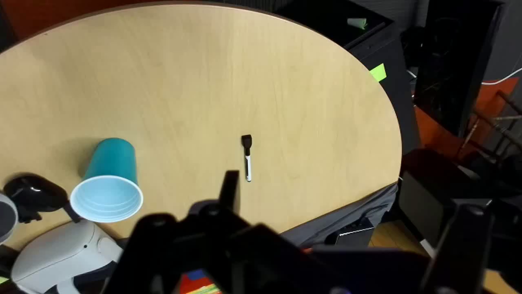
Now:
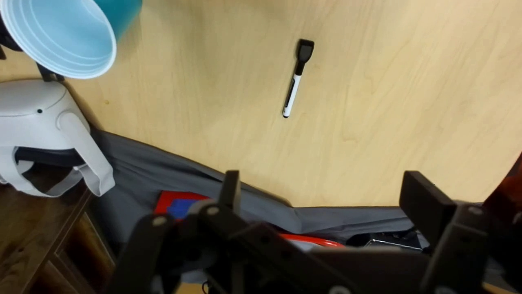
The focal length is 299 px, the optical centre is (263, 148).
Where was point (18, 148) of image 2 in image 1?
[74, 277]
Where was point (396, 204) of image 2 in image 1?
[345, 204]
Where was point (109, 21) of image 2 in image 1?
[136, 185]
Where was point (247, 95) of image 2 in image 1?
[219, 177]
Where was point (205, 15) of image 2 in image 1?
[178, 144]
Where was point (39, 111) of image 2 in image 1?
[85, 246]
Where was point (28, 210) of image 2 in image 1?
out of view
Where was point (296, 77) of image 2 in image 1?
[247, 157]
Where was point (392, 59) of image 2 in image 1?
[300, 126]
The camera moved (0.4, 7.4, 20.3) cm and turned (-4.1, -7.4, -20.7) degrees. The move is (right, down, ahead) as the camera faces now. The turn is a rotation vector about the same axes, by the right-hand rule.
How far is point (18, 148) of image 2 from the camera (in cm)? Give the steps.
Same point in image 1: (74, 277)
Lens distortion: small
With the camera's turn undone = (74, 277) rotated by (4.1, 7.4, 20.7) degrees = (101, 183)
Disparity in x = 101 - 18 = 83 px
Pixels from centre = 101 - 263 = -162 px
Depth = (focal length * move right - pixels from centre * move ahead) / disparity = (299 * 0.4 - (-162) * 20.3) / 83 = (119.6 - (-3288.6)) / 83 = 3408.2 / 83 = 41.1 cm
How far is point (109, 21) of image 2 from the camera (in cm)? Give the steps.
Same point in image 1: (136, 185)
Lens distortion: small
With the camera's turn undone = (136, 185) rotated by (4.1, 7.4, 20.7) degrees = (178, 124)
Disparity in y = 124 - 21 = 103 px
Pixels from centre = 124 - 148 = -24 px
Depth = (focal length * move down - pixels from centre * move ahead) / disparity = (299 * 7.4 - (-24) * 20.3) / 103 = (2212.6 - (-487.2)) / 103 = 2699.8 / 103 = 26.2 cm
